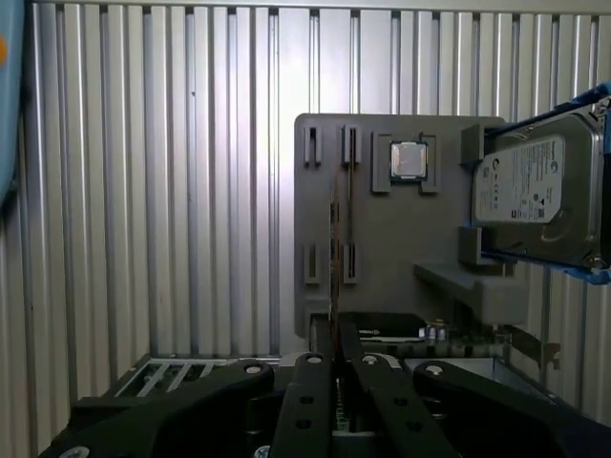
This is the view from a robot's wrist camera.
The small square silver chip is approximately 33 mm in width.
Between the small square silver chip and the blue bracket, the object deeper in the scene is the small square silver chip.
